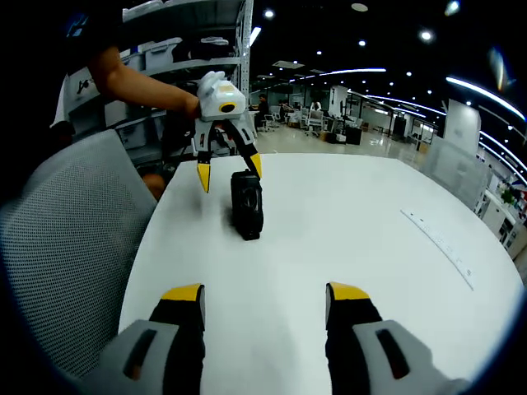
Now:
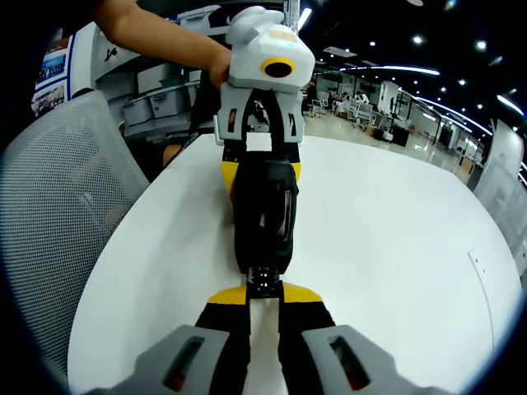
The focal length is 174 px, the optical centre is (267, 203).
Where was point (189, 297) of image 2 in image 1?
[214, 251]
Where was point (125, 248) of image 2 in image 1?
[159, 240]
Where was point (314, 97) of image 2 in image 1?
[266, 112]
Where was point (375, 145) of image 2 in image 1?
[327, 150]
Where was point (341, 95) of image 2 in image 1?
[292, 105]
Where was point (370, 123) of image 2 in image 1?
[323, 128]
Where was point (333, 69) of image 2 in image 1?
[282, 81]
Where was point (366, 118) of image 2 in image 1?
[318, 125]
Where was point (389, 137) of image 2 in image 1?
[343, 139]
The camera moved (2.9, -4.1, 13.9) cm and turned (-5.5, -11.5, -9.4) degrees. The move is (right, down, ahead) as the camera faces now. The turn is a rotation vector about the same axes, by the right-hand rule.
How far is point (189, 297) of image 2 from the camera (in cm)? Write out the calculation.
Match in image 1: (214, 251)
Lens distortion: too large to triangulate
Estimated depth ≈ 12.1 cm
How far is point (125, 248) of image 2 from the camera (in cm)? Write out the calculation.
Match in image 1: (159, 240)
Lens distortion: too large to triangulate
Estimated depth ≈ 14.6 cm
